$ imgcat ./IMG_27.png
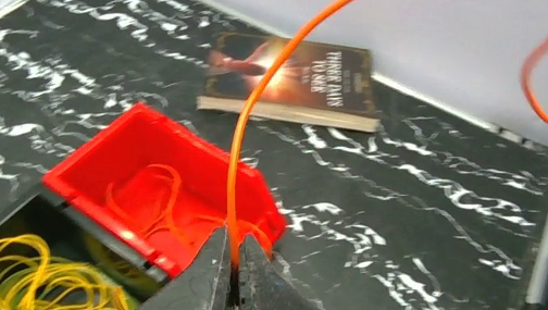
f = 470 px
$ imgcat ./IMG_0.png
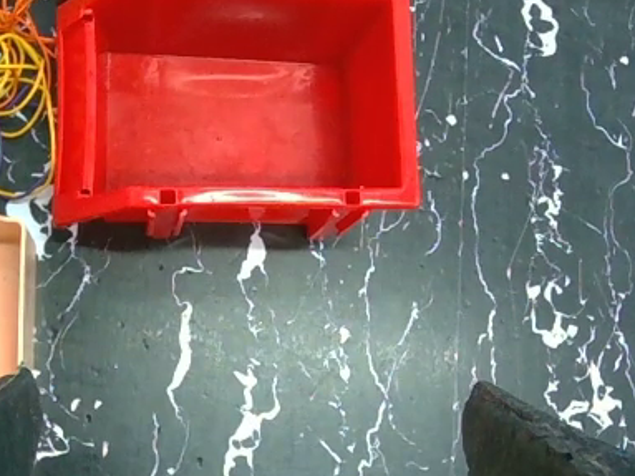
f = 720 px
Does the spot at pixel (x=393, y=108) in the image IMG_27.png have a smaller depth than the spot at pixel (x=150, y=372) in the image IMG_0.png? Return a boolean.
false
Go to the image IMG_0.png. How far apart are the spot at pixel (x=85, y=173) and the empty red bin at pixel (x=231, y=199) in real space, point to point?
3.1 in
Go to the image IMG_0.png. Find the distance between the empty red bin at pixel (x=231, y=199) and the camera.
13.2 in
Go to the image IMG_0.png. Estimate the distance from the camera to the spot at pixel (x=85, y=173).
14.0 in
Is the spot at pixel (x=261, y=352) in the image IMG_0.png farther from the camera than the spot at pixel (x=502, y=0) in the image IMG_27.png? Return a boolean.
false
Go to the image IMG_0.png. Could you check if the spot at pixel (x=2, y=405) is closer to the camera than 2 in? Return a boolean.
false
